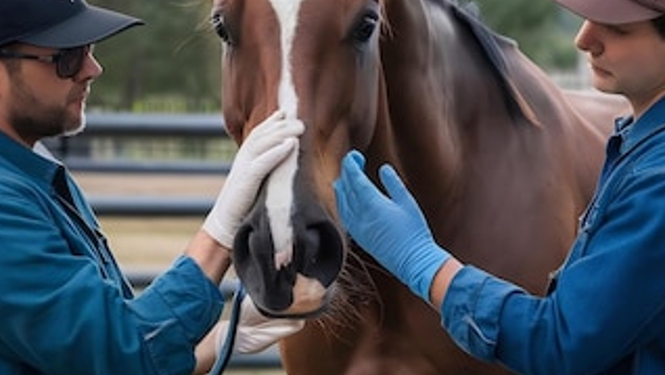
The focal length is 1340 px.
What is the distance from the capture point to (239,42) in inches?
94.1

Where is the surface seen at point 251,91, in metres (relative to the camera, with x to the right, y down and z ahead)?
(-0.14, -0.17, 2.38)

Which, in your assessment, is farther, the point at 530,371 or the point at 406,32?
the point at 406,32

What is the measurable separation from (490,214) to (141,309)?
0.99 m

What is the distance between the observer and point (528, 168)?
290 centimetres

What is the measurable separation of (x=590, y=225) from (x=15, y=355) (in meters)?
0.90

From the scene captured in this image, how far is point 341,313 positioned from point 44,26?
98 centimetres

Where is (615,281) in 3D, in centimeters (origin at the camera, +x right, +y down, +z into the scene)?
(41, 14, 193)

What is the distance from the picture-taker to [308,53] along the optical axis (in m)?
2.31

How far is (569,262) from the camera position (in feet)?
6.84

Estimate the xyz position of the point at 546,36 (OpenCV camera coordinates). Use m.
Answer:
(10.53, -7.40, 65.61)

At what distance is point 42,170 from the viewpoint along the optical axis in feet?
7.25

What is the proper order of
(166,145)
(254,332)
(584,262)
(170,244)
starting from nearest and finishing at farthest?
(584,262), (254,332), (170,244), (166,145)

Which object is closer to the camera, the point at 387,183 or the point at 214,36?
the point at 387,183

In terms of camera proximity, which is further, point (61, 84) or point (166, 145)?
point (166, 145)

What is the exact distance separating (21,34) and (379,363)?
1.09 metres

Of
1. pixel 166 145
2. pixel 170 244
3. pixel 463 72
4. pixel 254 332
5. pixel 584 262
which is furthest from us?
pixel 166 145

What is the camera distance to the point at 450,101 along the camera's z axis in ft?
9.38

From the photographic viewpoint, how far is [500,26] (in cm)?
5622

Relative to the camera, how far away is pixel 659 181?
6.42 feet

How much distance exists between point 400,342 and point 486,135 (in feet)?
1.59

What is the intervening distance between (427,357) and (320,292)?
66 cm

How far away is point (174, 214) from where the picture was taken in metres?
5.46
